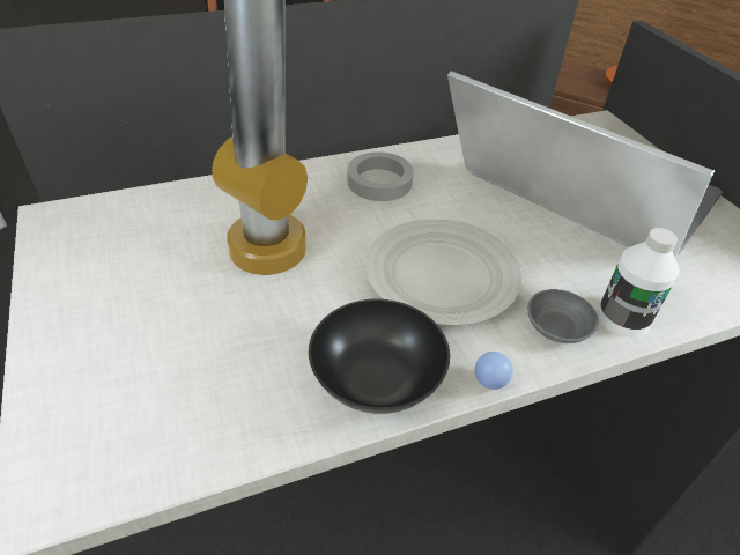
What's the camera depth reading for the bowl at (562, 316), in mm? The bowl at (562, 316) sits about 746 millimeters away.
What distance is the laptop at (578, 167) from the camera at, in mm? Estimated at 777 millimeters.
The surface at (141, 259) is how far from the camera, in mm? 800 millimeters, roughly.
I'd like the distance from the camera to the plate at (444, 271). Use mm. Approximately 800 millimeters.
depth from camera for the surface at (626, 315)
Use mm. 708 millimeters or so.
